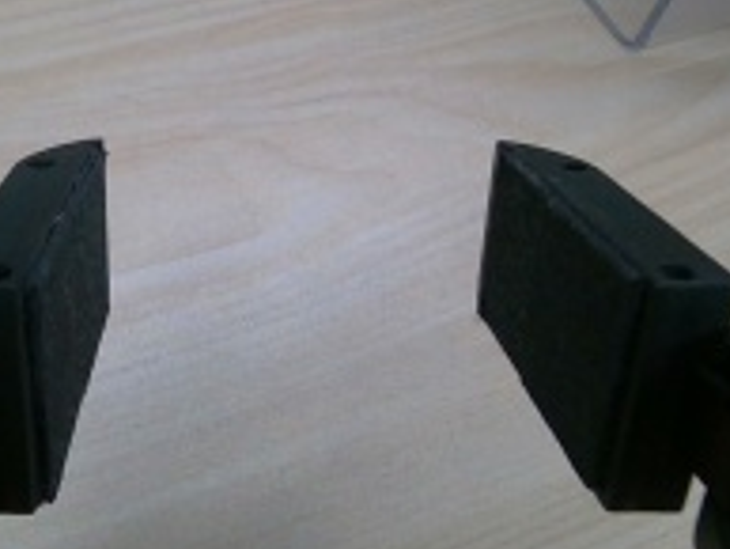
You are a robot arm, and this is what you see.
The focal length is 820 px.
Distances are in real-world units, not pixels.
* **the point at (156, 535) to the point at (440, 51) dist:** 13 cm
* **the point at (130, 28) to the point at (557, 236) dist:** 14 cm
* **range to the point at (474, 350):** 17 cm
* **distance from the point at (463, 70) to the point at (467, 244):** 5 cm
* **distance camera to the point at (130, 28):** 19 cm
* **sensor-to-point at (440, 51) distance:** 20 cm
* **the point at (156, 535) z-depth:** 14 cm
